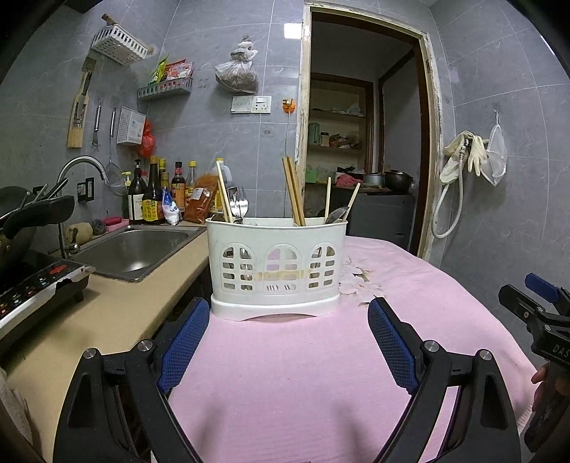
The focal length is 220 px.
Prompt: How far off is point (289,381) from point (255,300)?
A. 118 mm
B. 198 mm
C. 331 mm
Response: A

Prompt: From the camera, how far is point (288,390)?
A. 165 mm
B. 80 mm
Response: A

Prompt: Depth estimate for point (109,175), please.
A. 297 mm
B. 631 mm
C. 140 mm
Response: B

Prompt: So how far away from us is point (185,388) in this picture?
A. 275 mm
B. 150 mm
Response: B

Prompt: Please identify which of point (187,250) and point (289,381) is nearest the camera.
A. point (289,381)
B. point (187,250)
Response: A

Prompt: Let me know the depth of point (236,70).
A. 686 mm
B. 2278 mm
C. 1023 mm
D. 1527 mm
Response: A

